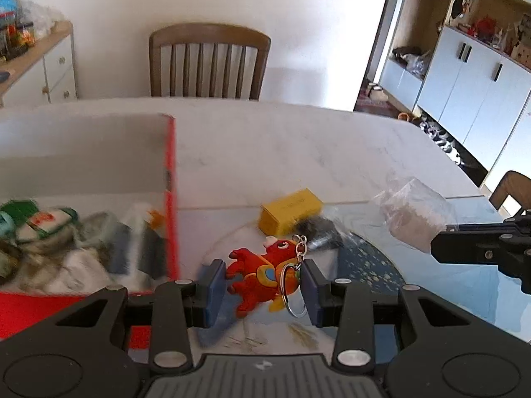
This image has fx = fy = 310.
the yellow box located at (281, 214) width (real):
3.5 cm
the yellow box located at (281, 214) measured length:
8.1 cm
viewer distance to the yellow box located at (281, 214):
35.1 cm
